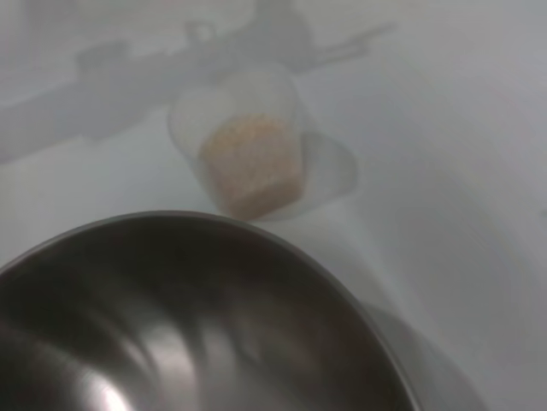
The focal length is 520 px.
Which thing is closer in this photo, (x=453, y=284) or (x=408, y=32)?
(x=453, y=284)

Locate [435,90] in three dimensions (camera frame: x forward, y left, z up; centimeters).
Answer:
(36.8, -11.0, 8.2)

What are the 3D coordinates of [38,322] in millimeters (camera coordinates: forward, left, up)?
(254, 117, -56)

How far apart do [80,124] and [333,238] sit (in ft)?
0.750

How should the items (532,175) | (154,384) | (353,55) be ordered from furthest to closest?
(353,55) → (532,175) → (154,384)

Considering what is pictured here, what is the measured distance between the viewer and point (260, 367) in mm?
258

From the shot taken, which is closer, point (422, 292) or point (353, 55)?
point (422, 292)

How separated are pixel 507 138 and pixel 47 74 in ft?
1.219

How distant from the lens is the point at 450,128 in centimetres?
34.8

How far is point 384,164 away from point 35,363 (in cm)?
23.0

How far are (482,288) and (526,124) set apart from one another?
0.408 feet

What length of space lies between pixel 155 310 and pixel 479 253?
0.181 m

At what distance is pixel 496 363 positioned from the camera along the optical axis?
26.1 cm

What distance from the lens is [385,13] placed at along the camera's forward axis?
418 mm

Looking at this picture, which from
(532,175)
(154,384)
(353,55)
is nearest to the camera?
(154,384)

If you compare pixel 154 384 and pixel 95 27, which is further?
pixel 95 27

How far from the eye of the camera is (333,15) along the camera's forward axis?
427mm

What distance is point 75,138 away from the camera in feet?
1.322

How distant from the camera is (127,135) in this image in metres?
0.395

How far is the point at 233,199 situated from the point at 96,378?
120 mm

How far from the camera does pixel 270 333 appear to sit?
25.5 centimetres

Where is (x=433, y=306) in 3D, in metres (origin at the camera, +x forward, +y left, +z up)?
(0.281, -0.083, -0.054)

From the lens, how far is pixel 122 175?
37.4 centimetres
